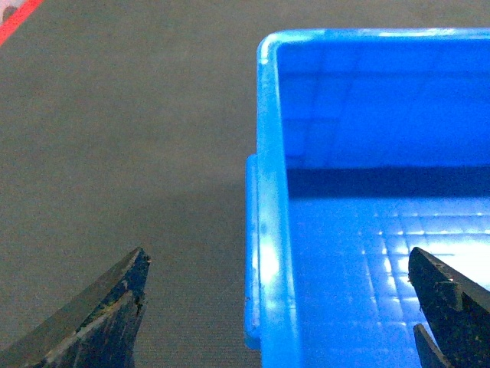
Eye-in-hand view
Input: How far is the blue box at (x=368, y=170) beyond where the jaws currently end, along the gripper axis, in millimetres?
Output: Approx. 246 mm
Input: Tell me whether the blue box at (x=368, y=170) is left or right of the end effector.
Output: Right
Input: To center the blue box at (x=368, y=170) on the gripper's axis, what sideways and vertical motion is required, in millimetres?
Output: 128 mm right, 92 mm down
